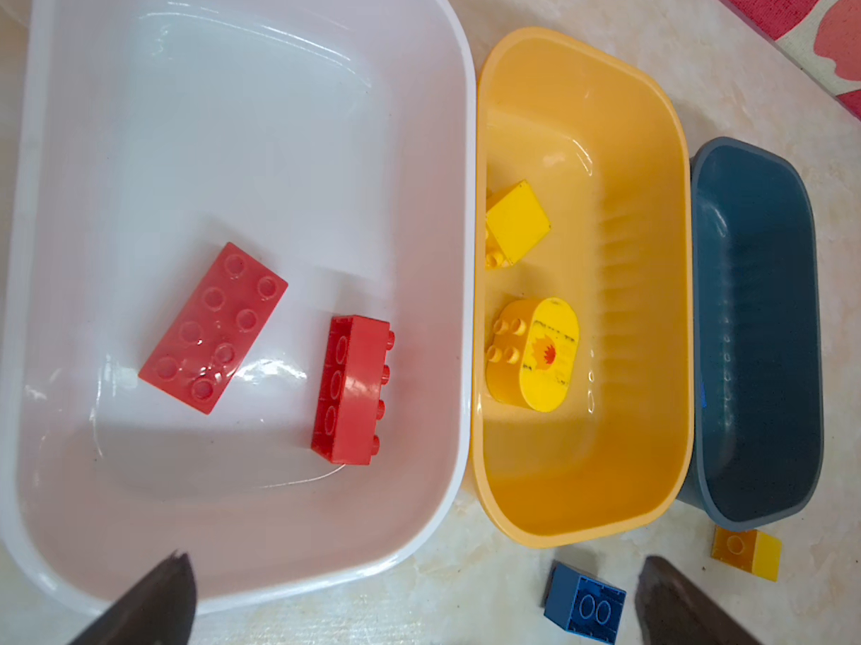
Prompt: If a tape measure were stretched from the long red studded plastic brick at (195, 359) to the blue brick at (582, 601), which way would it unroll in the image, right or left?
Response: right

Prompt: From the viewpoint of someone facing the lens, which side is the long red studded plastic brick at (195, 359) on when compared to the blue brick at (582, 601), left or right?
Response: right

